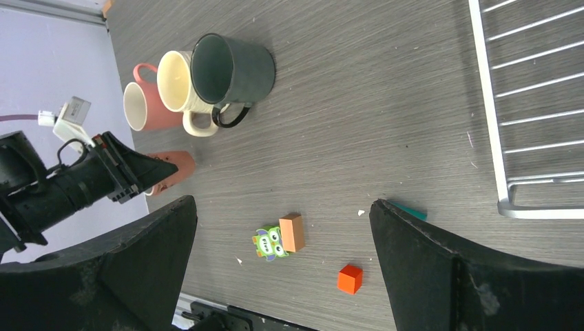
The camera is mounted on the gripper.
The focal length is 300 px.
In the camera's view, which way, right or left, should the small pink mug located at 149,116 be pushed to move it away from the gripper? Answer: left
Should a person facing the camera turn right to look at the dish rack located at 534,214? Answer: no
